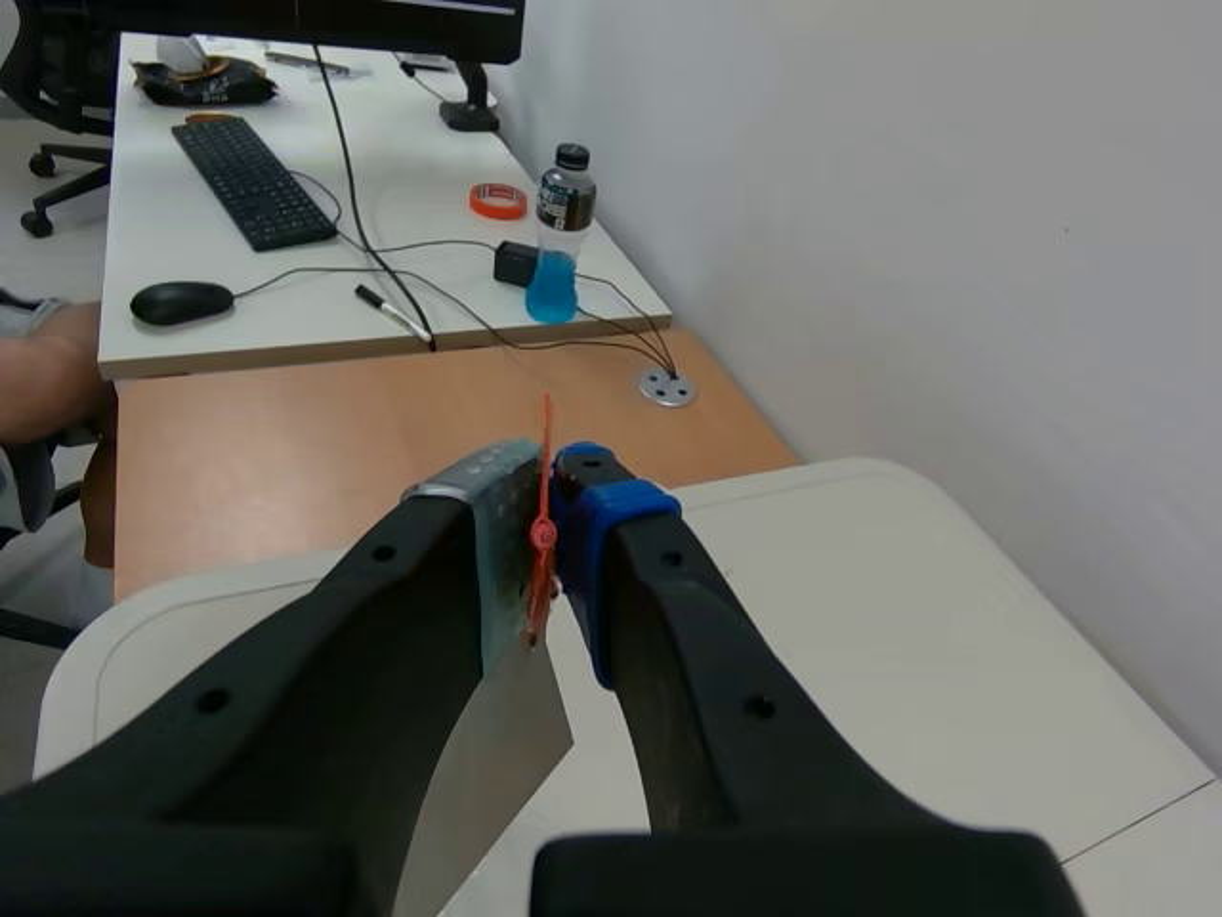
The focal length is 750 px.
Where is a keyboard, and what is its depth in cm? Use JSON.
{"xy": [273, 211], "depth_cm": 104.0}
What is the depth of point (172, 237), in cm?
97.6
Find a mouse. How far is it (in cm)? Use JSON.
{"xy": [184, 300], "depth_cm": 84.6}
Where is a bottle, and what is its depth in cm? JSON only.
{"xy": [566, 190], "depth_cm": 87.4}
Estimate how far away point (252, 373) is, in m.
0.823
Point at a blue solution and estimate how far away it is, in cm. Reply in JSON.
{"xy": [554, 287], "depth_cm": 98.1}
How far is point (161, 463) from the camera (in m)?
0.708
